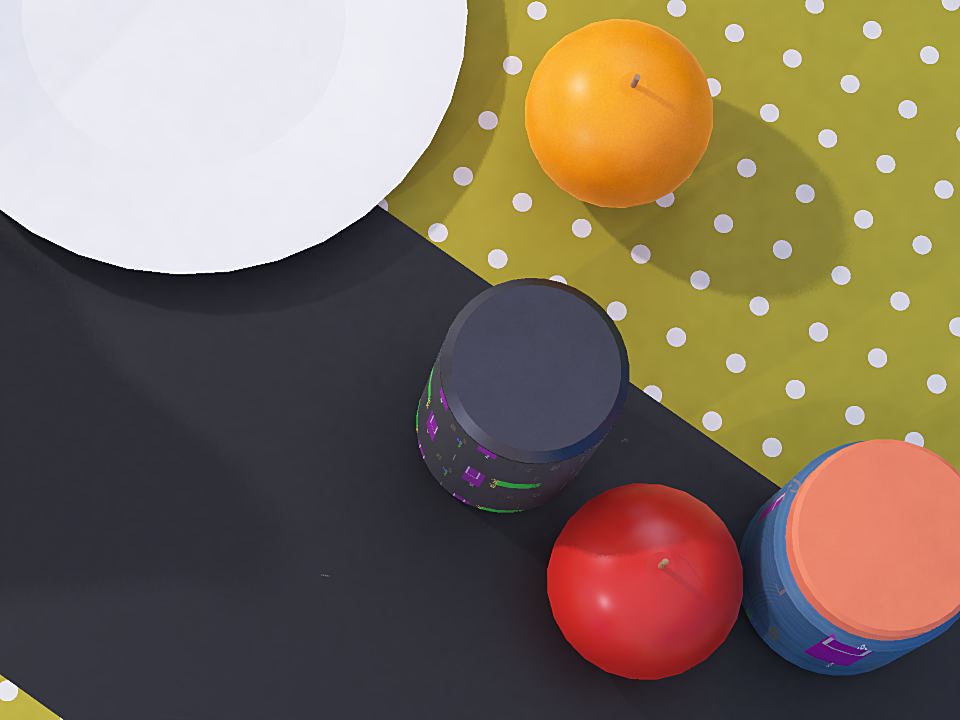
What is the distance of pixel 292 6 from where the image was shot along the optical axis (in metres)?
1.231

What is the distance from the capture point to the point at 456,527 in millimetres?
1188

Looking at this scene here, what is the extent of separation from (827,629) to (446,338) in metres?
0.189

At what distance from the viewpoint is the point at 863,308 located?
1.232 meters

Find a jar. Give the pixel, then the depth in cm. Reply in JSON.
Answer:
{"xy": [856, 558], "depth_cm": 110.3}

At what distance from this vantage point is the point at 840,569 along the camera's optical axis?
1.101 metres

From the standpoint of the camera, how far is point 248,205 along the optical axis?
120.0 centimetres

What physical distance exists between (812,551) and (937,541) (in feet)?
0.164

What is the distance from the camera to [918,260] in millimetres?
1240

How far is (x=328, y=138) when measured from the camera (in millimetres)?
1213

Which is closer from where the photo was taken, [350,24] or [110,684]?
[110,684]

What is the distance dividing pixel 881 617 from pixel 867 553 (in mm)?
25

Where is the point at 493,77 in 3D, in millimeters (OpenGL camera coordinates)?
(6, 123, -1238)

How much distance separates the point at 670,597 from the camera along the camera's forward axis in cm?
111.8

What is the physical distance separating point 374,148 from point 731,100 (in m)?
0.162

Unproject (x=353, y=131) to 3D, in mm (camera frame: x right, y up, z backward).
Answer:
(-54, 98, -1213)
